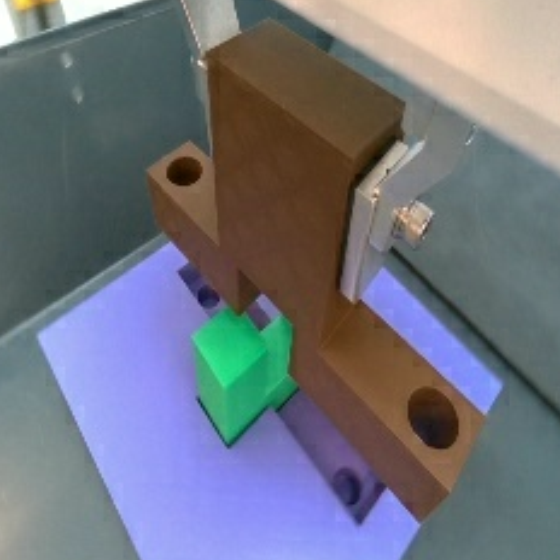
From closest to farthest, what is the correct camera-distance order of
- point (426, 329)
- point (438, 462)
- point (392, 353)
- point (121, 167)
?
1. point (438, 462)
2. point (392, 353)
3. point (426, 329)
4. point (121, 167)

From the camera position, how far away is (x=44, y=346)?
0.244 m

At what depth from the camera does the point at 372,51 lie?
0.080 metres

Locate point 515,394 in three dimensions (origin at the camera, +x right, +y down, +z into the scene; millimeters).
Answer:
(203, 74, 326)

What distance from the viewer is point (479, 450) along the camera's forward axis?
0.298m

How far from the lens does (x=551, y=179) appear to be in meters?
0.323

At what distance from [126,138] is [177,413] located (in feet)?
0.638

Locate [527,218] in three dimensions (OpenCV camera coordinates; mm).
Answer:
(215, -40, 330)

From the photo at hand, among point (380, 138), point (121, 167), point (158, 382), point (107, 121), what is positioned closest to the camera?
point (380, 138)

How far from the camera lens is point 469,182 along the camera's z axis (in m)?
0.355

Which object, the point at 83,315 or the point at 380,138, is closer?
the point at 380,138

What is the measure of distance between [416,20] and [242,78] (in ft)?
0.187

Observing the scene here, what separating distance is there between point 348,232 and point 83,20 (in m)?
0.278

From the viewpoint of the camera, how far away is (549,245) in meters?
0.322

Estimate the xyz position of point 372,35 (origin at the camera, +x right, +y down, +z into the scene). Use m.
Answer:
(0.019, -0.038, 0.078)

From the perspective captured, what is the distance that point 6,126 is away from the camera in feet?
0.854

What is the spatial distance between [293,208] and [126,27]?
250mm

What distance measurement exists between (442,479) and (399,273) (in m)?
0.270

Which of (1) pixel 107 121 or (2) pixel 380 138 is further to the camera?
(1) pixel 107 121

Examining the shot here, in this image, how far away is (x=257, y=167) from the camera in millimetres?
127

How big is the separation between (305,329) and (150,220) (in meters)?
0.266

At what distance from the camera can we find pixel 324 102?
11.0 cm

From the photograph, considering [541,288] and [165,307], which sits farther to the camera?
[541,288]
